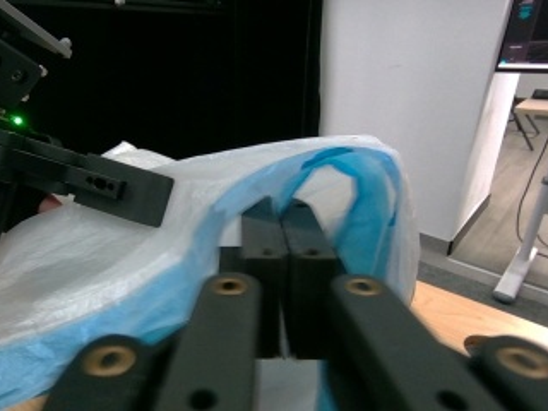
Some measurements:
Kindly provide the distance between point (141, 190) and point (519, 281). Measure in feet. A rough figure will do. Say it as you would aloud.

six feet

From where this photo was taken, how far away is point (519, 281)? Measure in feet. A rough figure will do. Say it as you would aloud.

five feet

Which is nearer in depth, point (141, 190) or point (452, 57)?

point (141, 190)

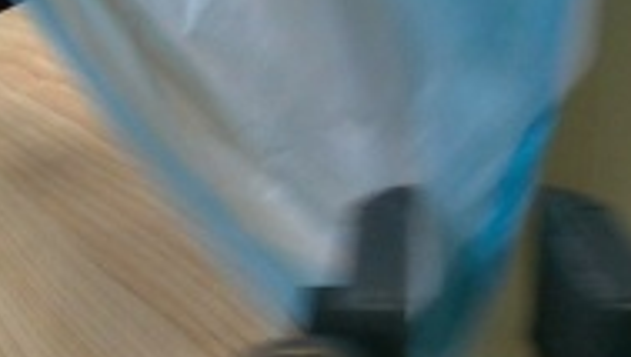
From where this photo was taken, how far away is point (212, 265)? Measure in feet. A rough figure will do. Say it as you would aloud.

one foot

Which is nearer in depth, point (582, 288) or point (128, 185)?

point (582, 288)

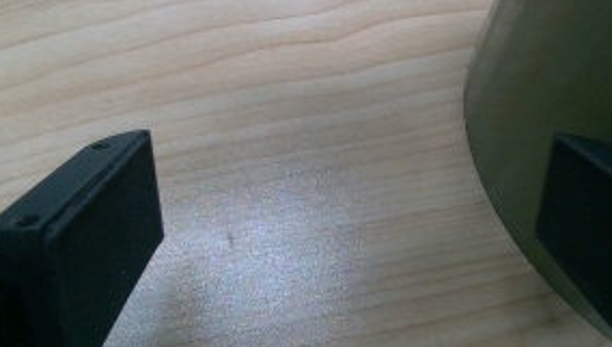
Which is nearer in depth, point (210, 42) or point (328, 264)?

point (328, 264)

